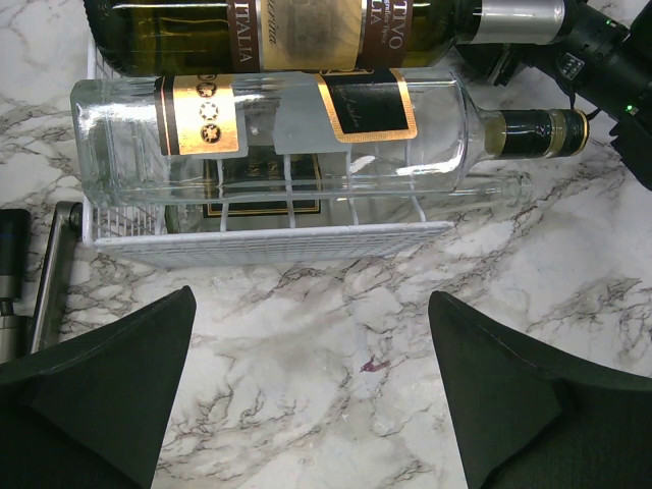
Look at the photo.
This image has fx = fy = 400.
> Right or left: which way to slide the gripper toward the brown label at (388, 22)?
right
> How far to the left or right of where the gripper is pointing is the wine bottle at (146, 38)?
left: 4 in
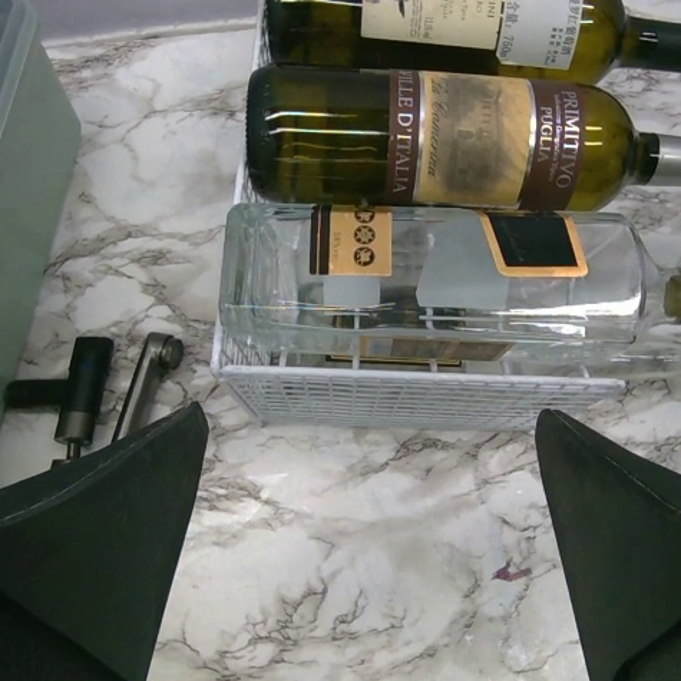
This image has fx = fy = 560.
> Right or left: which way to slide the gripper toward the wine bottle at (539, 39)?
right
